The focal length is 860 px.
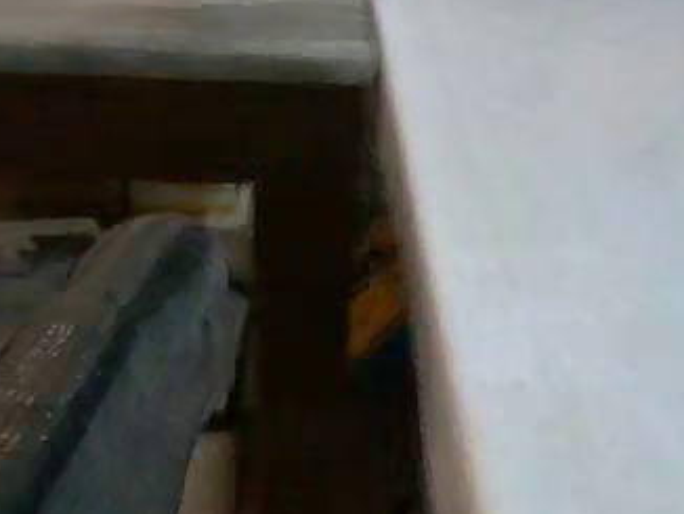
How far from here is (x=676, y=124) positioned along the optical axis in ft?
1.24

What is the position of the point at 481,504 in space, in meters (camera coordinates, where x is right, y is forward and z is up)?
(0.032, 0.196, -0.057)

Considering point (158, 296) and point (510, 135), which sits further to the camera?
point (510, 135)

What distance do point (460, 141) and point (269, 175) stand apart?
6.24 inches

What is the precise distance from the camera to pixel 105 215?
1028 millimetres

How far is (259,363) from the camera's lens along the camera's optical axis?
0.58 meters

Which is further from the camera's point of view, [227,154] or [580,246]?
[227,154]

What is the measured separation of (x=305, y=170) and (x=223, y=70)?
0.251 ft

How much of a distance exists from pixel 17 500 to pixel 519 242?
240mm

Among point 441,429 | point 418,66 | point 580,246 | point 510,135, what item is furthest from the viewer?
point 418,66

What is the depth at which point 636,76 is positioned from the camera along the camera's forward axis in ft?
1.41

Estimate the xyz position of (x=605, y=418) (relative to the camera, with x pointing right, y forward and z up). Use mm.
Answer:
(67, 214, -41)

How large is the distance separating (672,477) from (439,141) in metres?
0.19

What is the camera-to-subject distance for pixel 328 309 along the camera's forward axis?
552 mm

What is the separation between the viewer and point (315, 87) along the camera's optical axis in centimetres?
44.1

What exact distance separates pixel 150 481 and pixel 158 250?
0.077 feet

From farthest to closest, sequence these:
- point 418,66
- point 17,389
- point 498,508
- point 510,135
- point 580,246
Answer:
point 418,66 → point 510,135 → point 580,246 → point 498,508 → point 17,389

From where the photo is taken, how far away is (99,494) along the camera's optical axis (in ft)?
0.23

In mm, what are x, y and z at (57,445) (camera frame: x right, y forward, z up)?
(-20, 65, -14)

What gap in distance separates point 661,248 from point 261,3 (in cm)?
28.9

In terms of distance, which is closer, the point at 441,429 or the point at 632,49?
the point at 441,429

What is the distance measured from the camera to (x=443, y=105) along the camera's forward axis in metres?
0.38

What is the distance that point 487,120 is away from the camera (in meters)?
0.37
